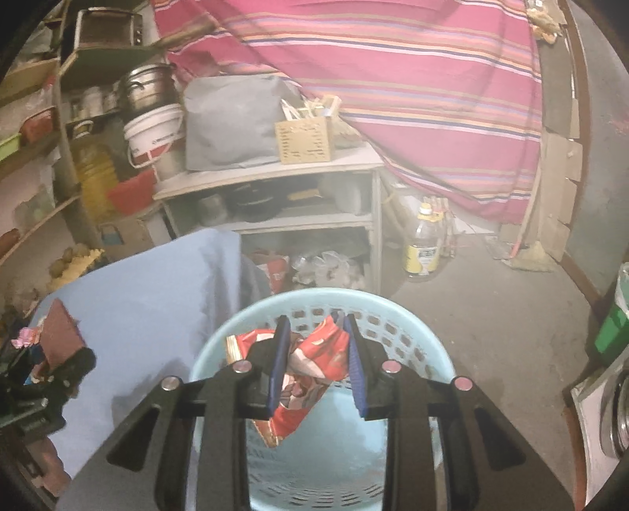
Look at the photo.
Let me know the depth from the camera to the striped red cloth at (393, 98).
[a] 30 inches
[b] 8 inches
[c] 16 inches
a
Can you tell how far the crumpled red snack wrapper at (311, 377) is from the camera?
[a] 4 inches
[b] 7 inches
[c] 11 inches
a
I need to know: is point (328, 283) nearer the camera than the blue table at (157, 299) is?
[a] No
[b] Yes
a
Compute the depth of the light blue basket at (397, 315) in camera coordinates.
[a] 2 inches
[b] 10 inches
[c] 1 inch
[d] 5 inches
b
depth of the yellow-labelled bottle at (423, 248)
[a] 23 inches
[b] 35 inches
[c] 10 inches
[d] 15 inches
b
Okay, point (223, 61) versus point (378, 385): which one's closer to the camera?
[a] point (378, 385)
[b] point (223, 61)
a
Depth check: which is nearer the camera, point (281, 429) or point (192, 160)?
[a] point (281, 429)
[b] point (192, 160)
a
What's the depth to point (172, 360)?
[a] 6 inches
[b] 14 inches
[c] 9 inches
c
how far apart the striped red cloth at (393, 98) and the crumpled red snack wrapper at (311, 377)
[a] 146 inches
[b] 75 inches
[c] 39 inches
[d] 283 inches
c
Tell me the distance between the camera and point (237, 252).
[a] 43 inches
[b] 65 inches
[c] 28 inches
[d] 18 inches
d
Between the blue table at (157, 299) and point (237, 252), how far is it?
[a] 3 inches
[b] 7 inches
b
